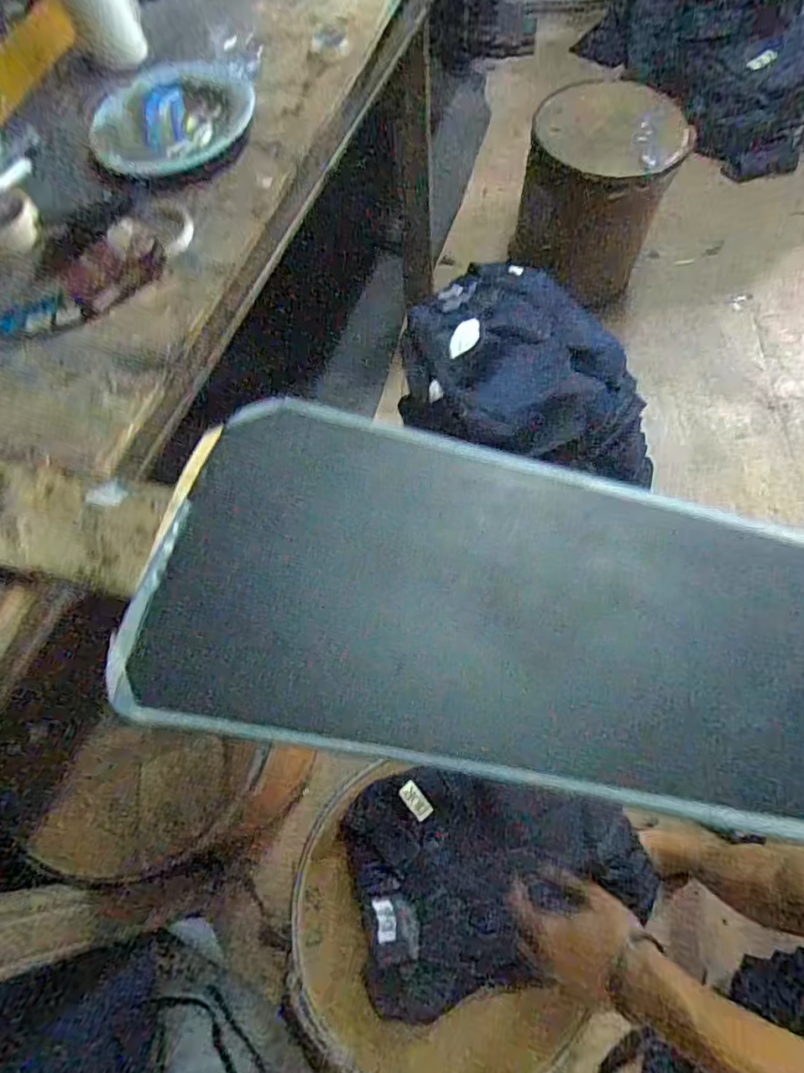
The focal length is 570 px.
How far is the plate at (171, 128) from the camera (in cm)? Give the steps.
Endpoints: (87, 141), (255, 99)
Real size: about 20.8 cm
Apparent size = sqrt((255 - 87)^2 + (141 - 99)^2) = 173 px
Depth = focal length * real size / apparent size = 570 * 20.8 / 173 = 68.5 cm
